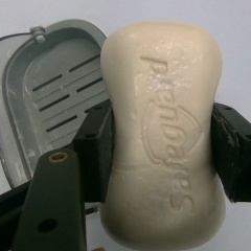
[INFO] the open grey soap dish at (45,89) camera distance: 6 inches.
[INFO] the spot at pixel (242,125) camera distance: 3 inches.
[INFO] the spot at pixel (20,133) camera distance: 6 inches.
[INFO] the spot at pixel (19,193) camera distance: 3 inches.
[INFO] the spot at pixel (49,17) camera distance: 8 inches.
